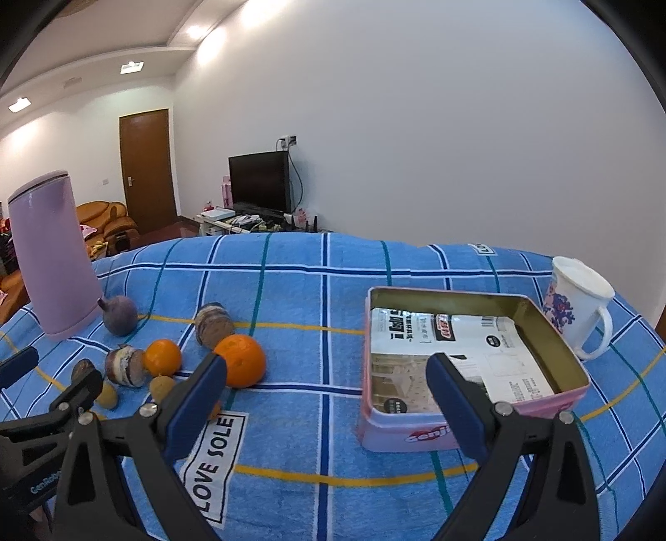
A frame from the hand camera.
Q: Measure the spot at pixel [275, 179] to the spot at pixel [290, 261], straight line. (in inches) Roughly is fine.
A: 61
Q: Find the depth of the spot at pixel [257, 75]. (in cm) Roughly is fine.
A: 157
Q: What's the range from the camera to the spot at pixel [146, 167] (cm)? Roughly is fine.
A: 310
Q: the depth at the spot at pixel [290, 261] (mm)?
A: 316
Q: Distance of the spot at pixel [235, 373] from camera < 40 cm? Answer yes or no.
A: Yes
